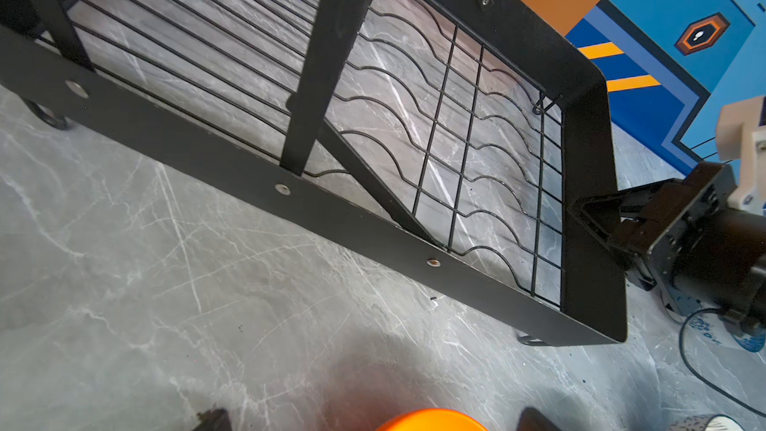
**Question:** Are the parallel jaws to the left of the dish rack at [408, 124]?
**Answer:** Yes.

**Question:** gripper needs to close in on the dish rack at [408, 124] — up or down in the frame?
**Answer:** Up.

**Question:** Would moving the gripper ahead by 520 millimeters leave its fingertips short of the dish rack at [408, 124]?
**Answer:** No.

